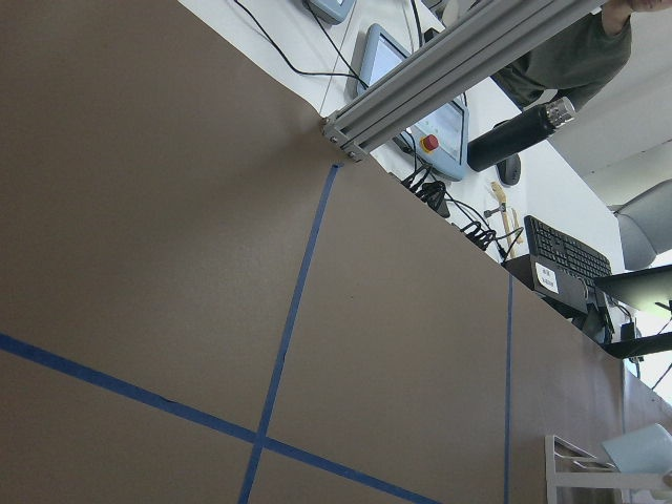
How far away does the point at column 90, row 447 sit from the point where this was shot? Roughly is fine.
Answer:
14 inches
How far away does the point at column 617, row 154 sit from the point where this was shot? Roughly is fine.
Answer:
86 inches
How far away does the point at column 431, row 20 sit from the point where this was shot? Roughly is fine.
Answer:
46 inches
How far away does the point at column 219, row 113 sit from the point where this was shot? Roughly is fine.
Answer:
21 inches
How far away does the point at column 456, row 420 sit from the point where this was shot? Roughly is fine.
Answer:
25 inches
